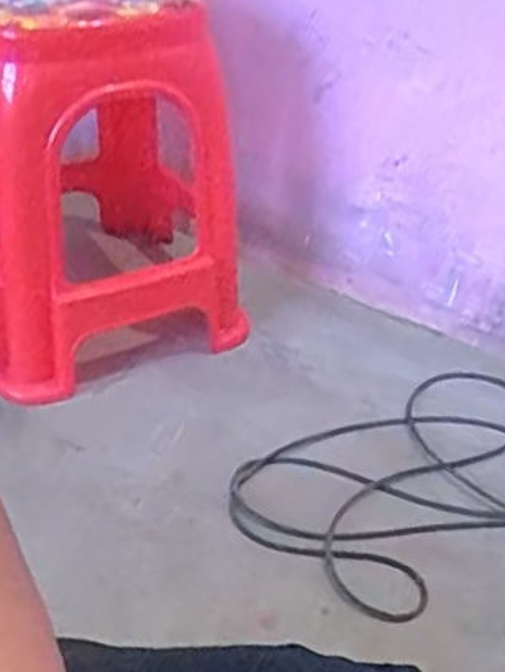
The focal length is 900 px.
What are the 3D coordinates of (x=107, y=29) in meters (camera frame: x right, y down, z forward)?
(-0.160, -0.335, 1.018)

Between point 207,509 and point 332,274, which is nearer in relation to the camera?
point 207,509

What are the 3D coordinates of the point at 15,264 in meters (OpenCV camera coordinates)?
(-0.281, -0.084, 1.068)

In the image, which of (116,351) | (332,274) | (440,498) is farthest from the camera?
(332,274)

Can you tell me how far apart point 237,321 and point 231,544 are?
0.338m

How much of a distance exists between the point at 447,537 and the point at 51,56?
2.328ft

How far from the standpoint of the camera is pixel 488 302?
138.3 centimetres

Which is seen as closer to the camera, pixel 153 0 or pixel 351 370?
pixel 153 0

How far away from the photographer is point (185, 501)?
107.5 centimetres

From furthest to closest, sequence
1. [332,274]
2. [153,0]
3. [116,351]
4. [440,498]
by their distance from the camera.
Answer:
[332,274] > [116,351] > [440,498] > [153,0]

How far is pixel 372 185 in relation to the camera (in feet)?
4.470

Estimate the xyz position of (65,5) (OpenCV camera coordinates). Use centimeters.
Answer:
(-20.2, -35.4, 99.8)

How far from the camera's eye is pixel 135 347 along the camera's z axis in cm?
128.7

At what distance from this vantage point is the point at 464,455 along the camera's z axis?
1.201 m

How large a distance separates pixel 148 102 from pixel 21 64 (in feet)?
0.698

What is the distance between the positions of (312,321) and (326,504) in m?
0.332

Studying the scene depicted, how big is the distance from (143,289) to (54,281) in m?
0.224

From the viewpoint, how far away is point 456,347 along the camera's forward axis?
1.384 meters

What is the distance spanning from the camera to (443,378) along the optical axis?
1.324 m

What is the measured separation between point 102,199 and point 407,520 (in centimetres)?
70.2

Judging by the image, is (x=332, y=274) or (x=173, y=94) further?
(x=332, y=274)

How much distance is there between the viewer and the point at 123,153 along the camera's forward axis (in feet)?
4.298

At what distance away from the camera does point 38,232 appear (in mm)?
1038
